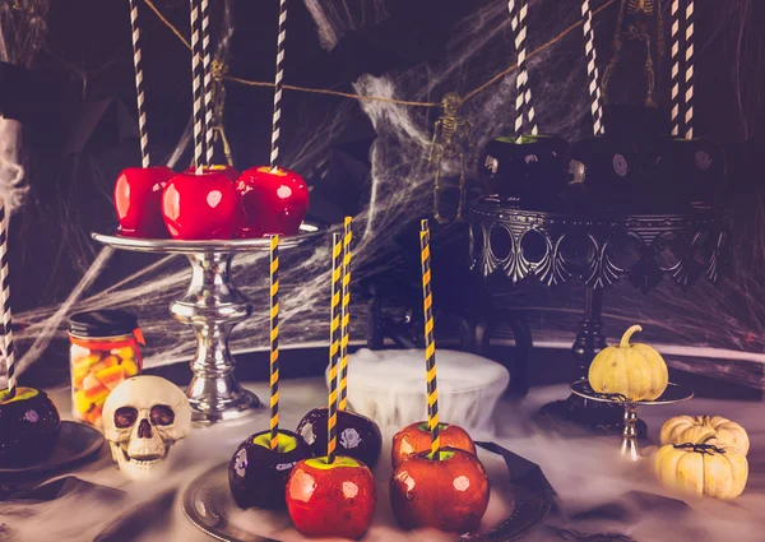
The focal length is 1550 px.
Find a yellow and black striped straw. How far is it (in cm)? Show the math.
Location: (430, 341)
Endpoints: (422, 221), (435, 458)
Apparent size = √((435 - 422)² + (458 - 221)²) = 237 px
Real size ≈ 18.1 cm
Depth = focal length · real size / apparent size = 1550 · 18.1 / 237 = 118.4 cm
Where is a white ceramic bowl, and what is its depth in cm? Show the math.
Location: (407, 387)
Endpoints: (348, 383), (504, 390)
Apparent size = √((504 - 348)² + (390 - 383)²) = 156 px
Real size ≈ 13.9 cm
Depth = focal length · real size / apparent size = 1550 · 13.9 / 156 = 138.1 cm
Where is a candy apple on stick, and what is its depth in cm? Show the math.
Location: (439, 468)
Endpoints: (423, 221), (441, 529)
Apparent size = √((441 - 423)² + (529 - 221)²) = 309 px
Real size ≈ 23.4 cm
Depth = focal length · real size / apparent size = 1550 · 23.4 / 309 = 117.4 cm
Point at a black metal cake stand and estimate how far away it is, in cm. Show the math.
Location: (597, 267)
Endpoints: (482, 274), (722, 259)
Apparent size = √((722 - 482)² + (274 - 259)²) = 240 px
Real size ≈ 20.5 cm
Depth = focal length · real size / apparent size = 1550 · 20.5 / 240 = 132.4 cm
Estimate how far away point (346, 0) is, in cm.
159.5
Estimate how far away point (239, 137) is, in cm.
159.8
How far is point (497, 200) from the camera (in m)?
1.382
